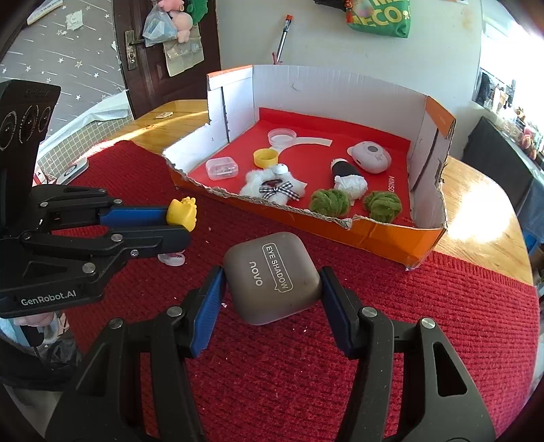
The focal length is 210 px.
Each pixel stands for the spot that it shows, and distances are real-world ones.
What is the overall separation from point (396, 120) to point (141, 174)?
1.114 ft

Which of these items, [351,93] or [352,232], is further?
[351,93]

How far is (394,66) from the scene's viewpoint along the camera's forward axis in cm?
75.1

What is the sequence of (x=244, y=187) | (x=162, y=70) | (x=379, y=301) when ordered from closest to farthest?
(x=379, y=301) → (x=244, y=187) → (x=162, y=70)

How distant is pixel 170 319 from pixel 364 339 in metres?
0.074

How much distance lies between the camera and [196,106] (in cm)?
44.9

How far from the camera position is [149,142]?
298 mm

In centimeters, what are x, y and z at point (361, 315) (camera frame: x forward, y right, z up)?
(7.1, 3.6, -3.8)

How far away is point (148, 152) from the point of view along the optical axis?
0.266 m

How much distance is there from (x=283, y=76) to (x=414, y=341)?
32.6cm

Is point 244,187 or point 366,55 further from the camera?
point 366,55

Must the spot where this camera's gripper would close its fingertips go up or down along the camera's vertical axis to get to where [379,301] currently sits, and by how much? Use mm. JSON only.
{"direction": "down", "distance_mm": 22}

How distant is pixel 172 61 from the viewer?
1.003 m

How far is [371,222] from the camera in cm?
11.7

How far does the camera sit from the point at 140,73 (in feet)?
2.913

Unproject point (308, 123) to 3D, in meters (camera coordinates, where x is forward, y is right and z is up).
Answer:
(0.286, 0.057, 0.141)

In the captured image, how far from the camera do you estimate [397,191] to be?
0.205 metres

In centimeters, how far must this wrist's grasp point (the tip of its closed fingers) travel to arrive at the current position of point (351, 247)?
7.2

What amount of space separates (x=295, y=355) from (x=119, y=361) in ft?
0.339

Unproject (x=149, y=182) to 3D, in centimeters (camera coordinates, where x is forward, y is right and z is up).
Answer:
(21.2, -14.0, 4.3)

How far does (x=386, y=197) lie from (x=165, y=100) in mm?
1544

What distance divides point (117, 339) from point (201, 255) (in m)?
0.098

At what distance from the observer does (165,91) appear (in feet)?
3.696

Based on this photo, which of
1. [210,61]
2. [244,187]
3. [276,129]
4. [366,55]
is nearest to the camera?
[244,187]

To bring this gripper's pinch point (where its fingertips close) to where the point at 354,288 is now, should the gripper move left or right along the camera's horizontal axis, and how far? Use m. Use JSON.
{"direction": "right", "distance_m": 0.058}

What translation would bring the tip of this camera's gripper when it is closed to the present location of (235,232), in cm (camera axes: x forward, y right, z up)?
(3.6, -2.9, 2.6)
